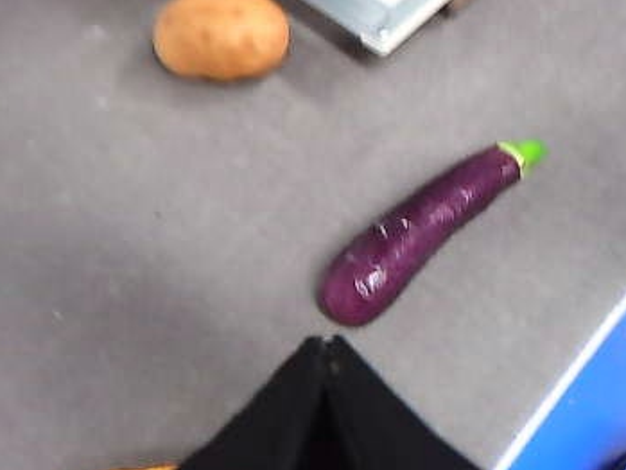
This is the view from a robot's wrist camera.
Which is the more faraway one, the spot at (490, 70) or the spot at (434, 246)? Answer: The spot at (490, 70).
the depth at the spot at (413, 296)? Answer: About 47.3 cm.
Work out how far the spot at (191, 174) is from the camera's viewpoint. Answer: About 53.7 cm.
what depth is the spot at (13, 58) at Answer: About 60.7 cm.
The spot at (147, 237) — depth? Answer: About 51.9 cm.
